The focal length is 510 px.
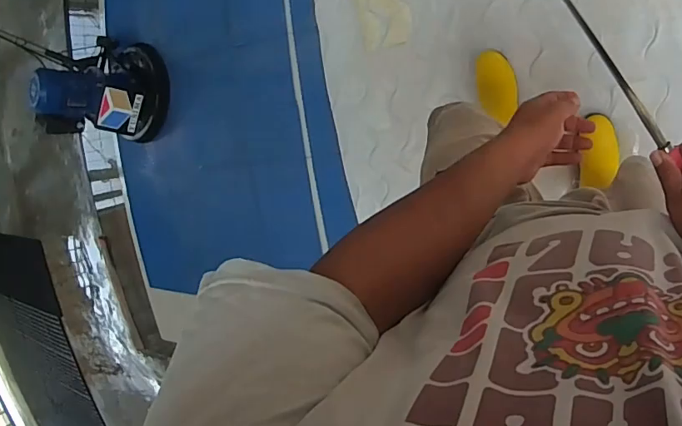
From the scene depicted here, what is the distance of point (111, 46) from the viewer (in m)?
1.895

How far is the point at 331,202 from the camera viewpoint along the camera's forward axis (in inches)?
63.15

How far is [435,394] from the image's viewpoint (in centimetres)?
25.3

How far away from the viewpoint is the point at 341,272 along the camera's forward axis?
391mm

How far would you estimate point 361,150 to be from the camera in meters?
1.495

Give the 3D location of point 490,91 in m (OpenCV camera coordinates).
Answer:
(0.347, -0.281, 1.130)

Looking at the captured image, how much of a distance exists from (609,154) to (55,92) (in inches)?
66.71

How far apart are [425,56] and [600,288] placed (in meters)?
1.083

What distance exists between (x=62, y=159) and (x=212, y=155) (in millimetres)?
1062

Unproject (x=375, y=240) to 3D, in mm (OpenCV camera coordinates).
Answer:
(26, 21, 400)

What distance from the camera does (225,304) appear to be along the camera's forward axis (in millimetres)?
355

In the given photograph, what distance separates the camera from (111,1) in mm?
1911

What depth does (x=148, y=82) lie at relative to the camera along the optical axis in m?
1.791

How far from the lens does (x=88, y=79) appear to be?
1621mm

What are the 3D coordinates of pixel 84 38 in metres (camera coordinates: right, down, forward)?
(-1.226, -0.712, 2.066)

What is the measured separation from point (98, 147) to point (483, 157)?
6.906m

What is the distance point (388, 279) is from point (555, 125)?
0.832ft
